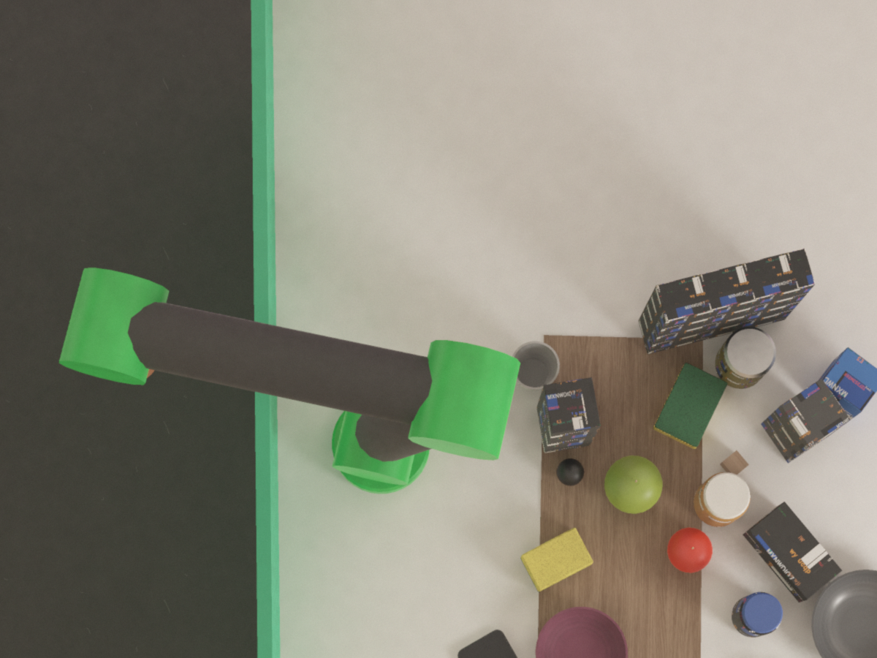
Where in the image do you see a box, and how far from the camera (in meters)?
(851,382), 3.107 meters

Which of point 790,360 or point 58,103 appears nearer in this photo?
point 790,360

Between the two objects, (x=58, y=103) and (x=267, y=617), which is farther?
(x=58, y=103)

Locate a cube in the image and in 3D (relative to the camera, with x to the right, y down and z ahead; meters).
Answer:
[734, 463], at (0.428, 0.195, 3.176)

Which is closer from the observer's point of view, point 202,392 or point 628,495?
point 628,495

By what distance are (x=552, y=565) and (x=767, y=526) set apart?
31.0 centimetres

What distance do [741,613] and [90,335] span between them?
102.3cm

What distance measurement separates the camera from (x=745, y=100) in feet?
10.835

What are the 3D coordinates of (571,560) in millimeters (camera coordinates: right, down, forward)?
(189, 330, 3138)

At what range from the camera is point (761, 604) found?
305.9 centimetres

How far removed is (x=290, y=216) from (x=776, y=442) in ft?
2.583

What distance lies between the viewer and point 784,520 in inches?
122.71

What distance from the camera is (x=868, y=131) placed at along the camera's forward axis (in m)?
3.294

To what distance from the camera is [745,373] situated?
3.117 metres

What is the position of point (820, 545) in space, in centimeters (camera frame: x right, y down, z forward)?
(53.9, 30.5, 311.1)

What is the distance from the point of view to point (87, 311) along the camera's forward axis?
2649 millimetres

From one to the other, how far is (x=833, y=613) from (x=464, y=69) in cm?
96.8

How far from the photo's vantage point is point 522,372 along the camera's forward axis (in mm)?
3222

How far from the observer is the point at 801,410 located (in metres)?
3.028
